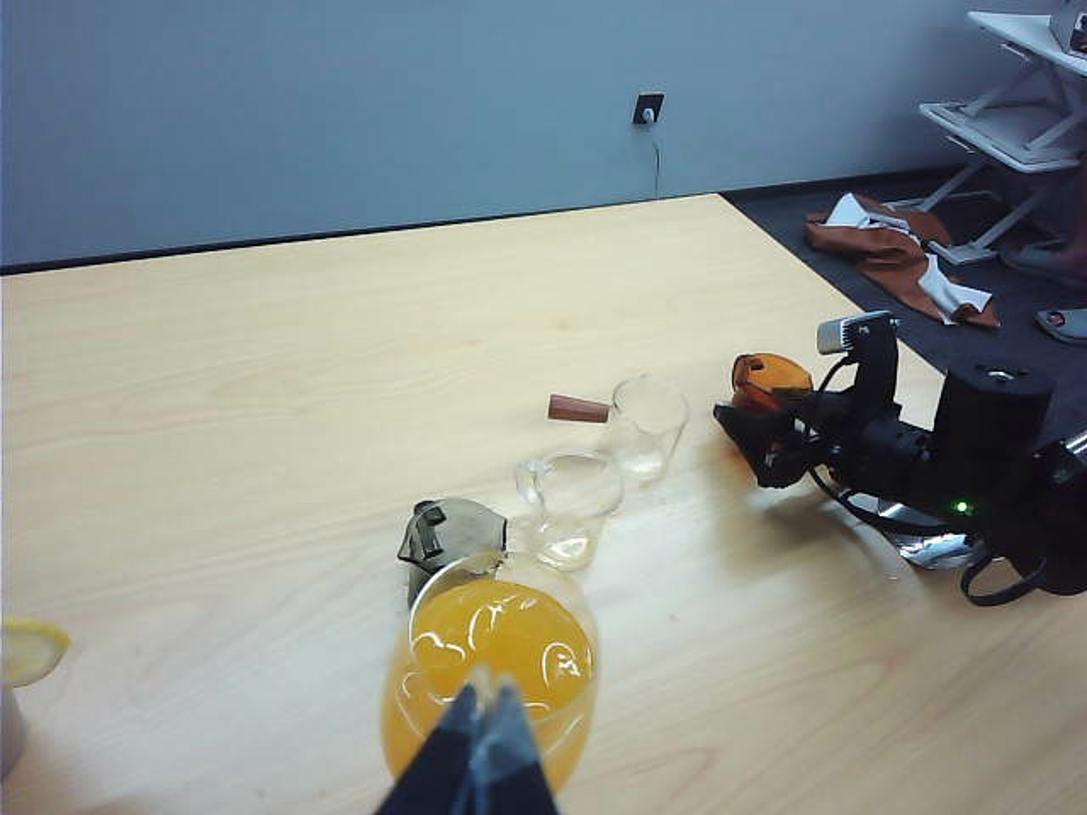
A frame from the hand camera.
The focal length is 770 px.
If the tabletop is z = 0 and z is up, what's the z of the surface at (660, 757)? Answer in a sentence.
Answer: Measured up from the tabletop, the surface at (660, 757) is at 0 mm.
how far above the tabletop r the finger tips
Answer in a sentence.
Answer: To bring its tips level with the tabletop, the hand must descend 333 mm.
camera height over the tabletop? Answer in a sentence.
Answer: The camera is 425 mm above the tabletop.
